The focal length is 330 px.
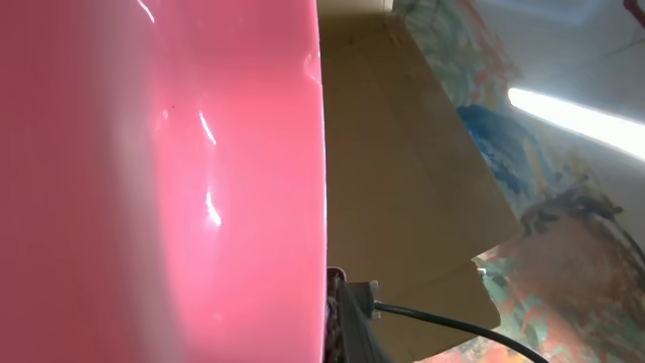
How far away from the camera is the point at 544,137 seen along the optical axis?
78.86 inches

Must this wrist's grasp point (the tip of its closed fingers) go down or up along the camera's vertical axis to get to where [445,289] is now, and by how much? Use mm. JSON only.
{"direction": "down", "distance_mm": 205}

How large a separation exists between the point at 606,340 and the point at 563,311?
0.830 feet

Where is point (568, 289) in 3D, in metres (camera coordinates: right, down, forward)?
(1.431, 0.626, 1.884)

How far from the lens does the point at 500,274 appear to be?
1938 millimetres

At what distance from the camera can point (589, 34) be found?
1921 millimetres

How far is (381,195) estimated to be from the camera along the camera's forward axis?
76.7cm

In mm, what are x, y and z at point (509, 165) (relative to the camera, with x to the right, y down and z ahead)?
(1159, -103, 2023)

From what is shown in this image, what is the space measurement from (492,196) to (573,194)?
1.64 metres

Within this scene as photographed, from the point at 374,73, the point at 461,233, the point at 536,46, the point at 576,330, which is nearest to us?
the point at 461,233

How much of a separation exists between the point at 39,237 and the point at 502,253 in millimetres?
2255

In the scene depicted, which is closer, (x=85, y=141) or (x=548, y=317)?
(x=85, y=141)

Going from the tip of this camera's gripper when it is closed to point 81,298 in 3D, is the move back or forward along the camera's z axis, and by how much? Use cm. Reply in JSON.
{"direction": "back", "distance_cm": 5.0}

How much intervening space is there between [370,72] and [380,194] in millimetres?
306

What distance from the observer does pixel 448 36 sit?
2.19 metres

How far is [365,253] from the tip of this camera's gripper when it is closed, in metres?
0.67

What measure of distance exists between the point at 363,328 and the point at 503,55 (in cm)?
249.7

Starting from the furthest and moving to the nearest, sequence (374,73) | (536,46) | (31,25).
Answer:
(536,46) > (374,73) > (31,25)

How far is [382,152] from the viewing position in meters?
0.78

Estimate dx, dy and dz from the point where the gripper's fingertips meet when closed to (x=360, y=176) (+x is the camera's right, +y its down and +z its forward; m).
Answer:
(0.089, -0.047, 0.683)

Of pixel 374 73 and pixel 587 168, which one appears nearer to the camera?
pixel 374 73

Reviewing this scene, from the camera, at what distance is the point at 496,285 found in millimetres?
1928

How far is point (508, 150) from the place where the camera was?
2.04 meters

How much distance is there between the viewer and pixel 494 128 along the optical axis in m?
2.07

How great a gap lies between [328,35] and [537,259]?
1877 millimetres

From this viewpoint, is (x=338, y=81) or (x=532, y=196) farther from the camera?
(x=532, y=196)

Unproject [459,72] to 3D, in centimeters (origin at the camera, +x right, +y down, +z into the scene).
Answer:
(90.1, -73.1, 215.8)
